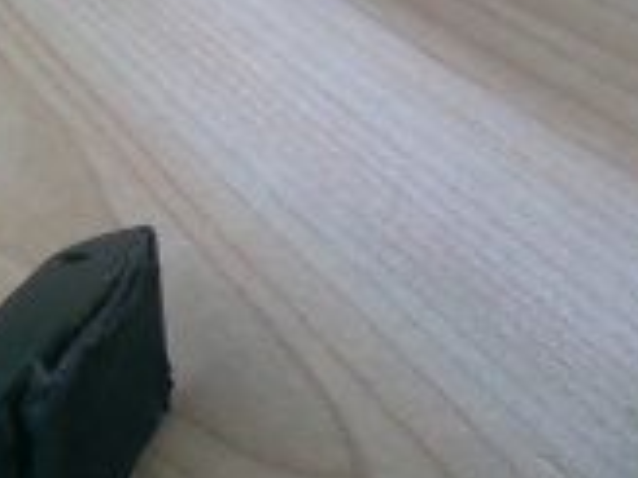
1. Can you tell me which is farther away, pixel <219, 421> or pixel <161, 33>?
Pixel <161, 33>.
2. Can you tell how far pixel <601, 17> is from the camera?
13cm.
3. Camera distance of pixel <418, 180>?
12cm.
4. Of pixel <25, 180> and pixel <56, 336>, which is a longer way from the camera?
Pixel <25, 180>.
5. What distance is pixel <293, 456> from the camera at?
10cm.
